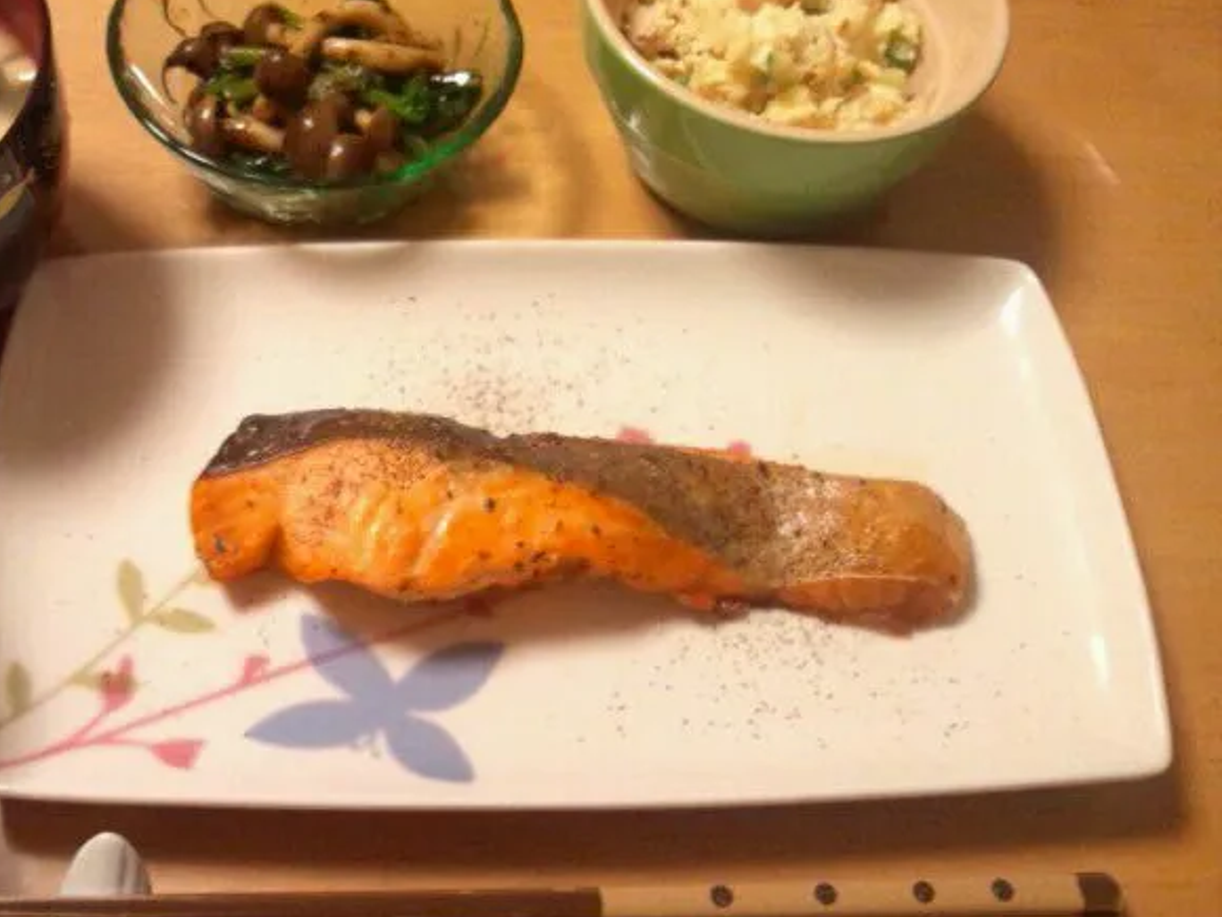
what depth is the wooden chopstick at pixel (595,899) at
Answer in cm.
37 centimeters

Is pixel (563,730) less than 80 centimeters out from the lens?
Yes

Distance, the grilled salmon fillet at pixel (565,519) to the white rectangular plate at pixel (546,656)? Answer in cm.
3 centimeters

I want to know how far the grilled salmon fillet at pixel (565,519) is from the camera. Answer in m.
0.40 meters

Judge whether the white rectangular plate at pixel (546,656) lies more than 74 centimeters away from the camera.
No

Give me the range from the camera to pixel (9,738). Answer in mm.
390 millimeters

